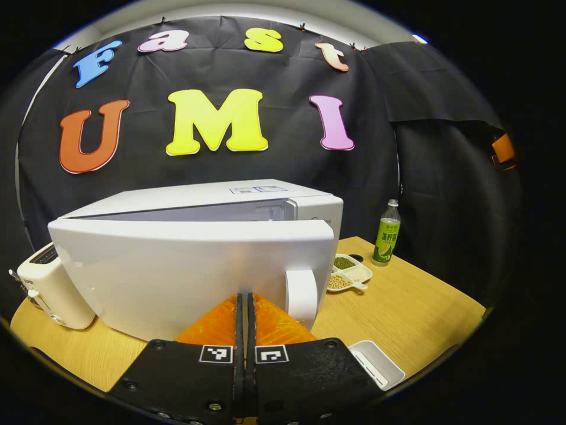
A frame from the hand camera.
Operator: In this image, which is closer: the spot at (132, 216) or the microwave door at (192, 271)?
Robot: microwave door at (192, 271)
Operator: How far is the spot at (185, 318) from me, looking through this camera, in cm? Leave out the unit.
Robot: 13.4
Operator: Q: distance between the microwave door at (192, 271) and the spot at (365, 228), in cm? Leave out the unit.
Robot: 82.1
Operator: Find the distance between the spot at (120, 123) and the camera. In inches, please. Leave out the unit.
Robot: 14.2
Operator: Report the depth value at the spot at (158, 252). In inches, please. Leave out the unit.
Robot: 4.3
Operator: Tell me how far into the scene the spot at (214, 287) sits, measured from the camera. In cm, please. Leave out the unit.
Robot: 12.7
